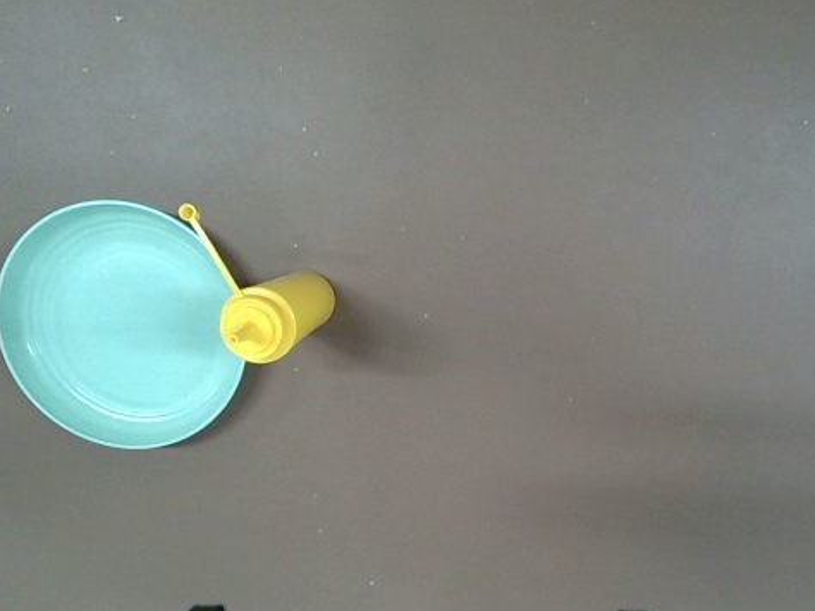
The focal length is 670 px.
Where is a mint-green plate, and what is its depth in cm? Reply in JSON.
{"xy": [110, 298], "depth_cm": 53.7}
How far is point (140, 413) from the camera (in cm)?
55.5
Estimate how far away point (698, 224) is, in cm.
53.4
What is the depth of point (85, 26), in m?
0.496
